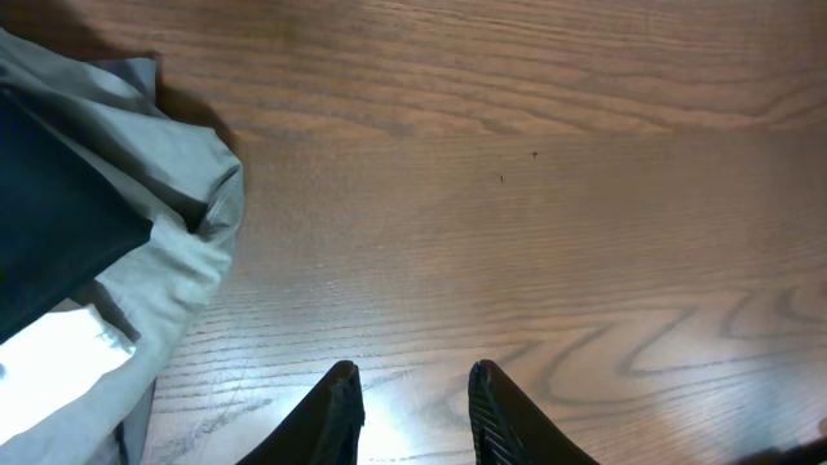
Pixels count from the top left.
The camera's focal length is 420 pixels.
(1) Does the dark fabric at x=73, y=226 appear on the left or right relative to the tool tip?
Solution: Left
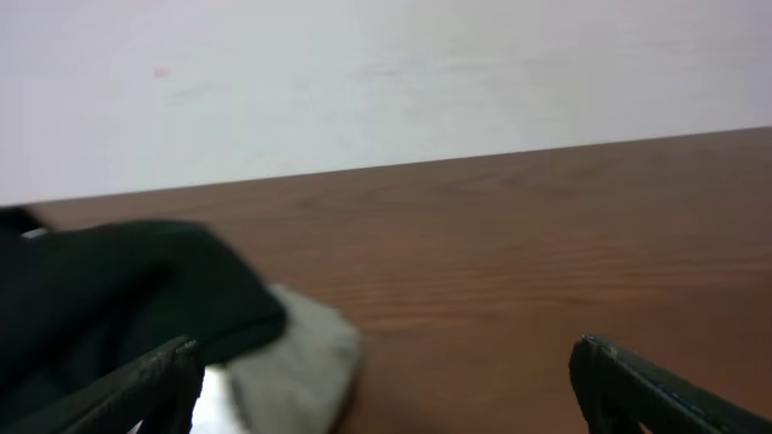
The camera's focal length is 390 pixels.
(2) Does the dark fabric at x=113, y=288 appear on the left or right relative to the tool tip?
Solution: Left
